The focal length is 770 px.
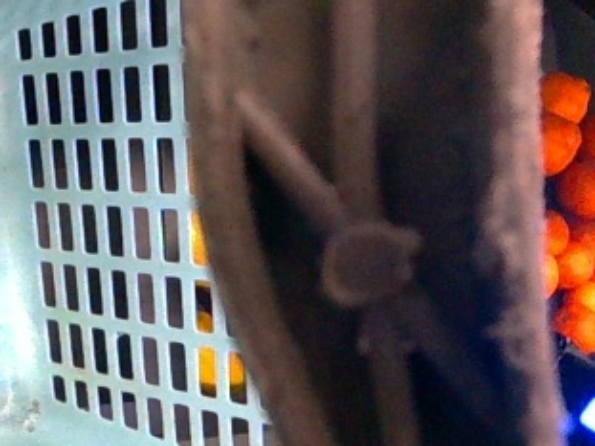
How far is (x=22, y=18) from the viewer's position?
316 millimetres

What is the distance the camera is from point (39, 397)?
352 millimetres

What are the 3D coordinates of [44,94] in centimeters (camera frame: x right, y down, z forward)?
(-10.8, -5.4, 32.7)

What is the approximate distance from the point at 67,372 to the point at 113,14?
0.160 metres

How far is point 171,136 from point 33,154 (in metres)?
0.151

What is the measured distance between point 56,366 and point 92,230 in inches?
4.72

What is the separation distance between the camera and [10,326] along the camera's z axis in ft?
1.139

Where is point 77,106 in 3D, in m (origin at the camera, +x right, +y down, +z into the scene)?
(-0.092, -0.048, 0.321)

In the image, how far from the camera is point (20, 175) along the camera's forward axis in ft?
1.119

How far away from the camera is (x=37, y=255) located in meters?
0.343

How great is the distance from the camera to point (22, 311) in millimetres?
348

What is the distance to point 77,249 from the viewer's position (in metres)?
0.330

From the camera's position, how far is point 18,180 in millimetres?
341

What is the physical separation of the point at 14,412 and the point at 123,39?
0.593ft
